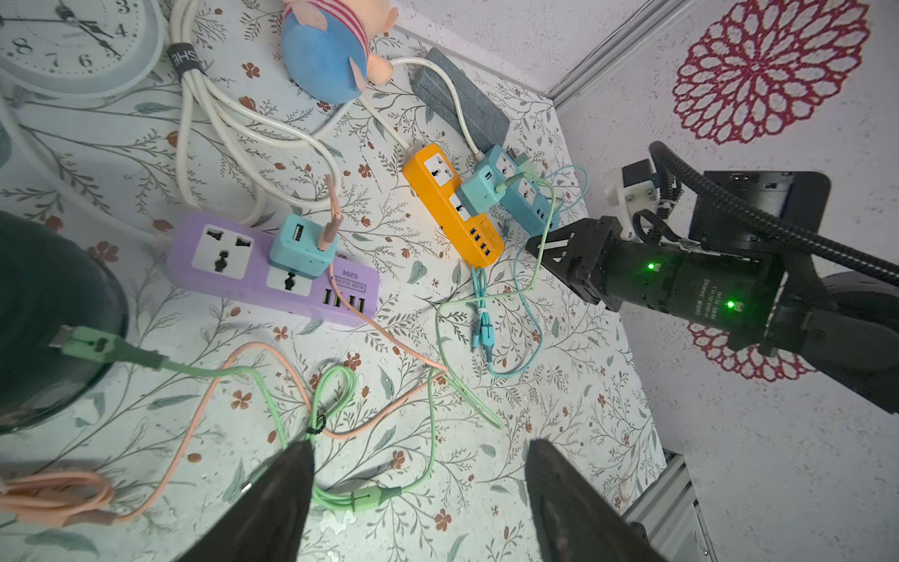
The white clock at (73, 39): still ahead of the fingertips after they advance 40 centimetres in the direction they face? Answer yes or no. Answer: no
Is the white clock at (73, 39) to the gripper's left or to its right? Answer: left
